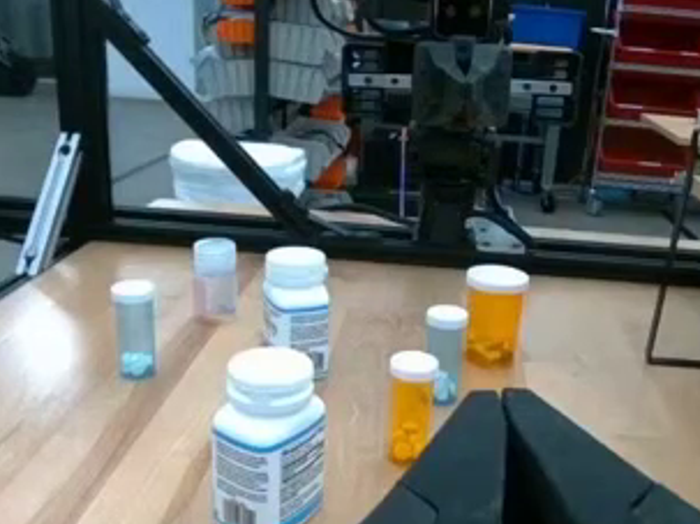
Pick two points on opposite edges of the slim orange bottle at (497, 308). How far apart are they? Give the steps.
Real span ~ 7.2 cm
Edge pixels: (497, 266), (497, 363)
Apparent span = 363 - 266 = 97 px
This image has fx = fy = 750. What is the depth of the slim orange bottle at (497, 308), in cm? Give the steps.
Distance from the camera = focal length * real span / apparent span = 750 * 7.2 / 97 = 55.7 cm
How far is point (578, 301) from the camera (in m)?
0.703
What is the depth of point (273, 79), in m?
2.718
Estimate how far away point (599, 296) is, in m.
0.714
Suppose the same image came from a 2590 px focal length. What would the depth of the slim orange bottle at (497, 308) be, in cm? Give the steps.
Distance from the camera = focal length * real span / apparent span = 2590 * 7.2 / 97 = 192.2 cm
